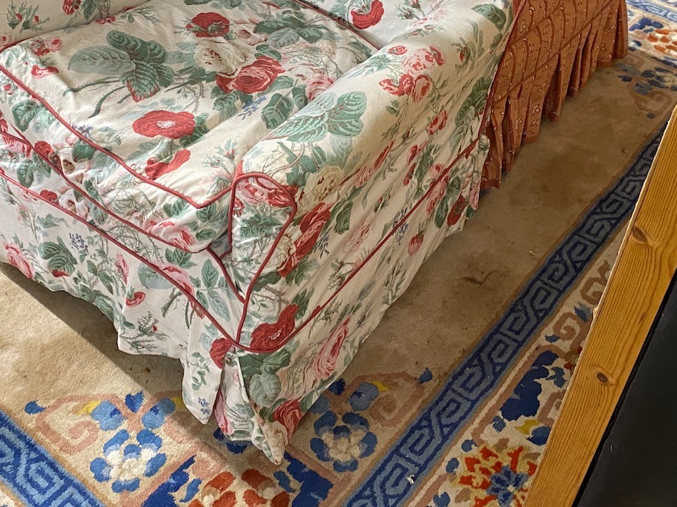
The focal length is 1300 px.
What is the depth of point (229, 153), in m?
1.964
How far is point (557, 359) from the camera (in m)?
2.233
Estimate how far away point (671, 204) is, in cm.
151.4
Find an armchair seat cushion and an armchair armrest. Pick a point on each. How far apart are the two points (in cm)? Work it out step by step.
Armchair seat cushion: at (168, 100), depth ≈ 207.8 cm
Armchair armrest: at (367, 150), depth ≈ 188.7 cm
Gap across the image ≈ 32.1 cm
Depth gap = 207.8 − 188.7 = 19.1 cm
Straight-line distance = √(gap across the image² + depth gap²) = √(32.1² + 19.1²) = 37.4 cm
